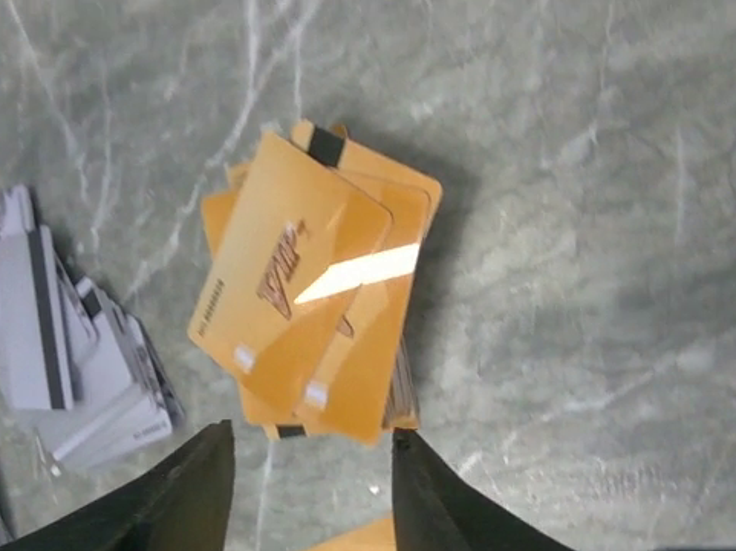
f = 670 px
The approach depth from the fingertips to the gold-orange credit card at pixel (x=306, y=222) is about 0.09 metres.
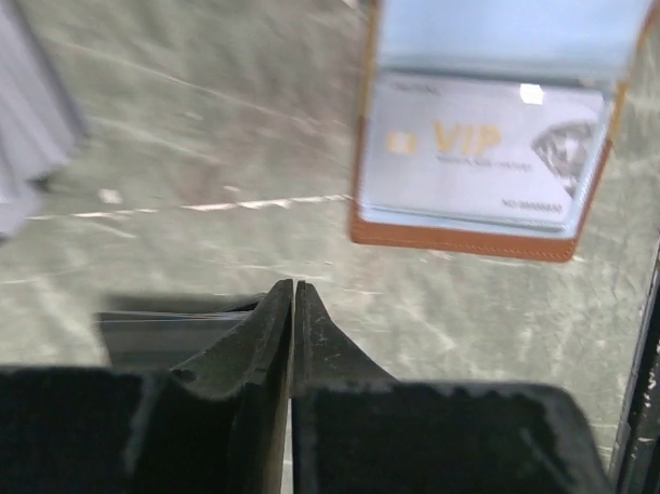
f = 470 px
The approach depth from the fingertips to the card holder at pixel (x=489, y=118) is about 0.07 metres.
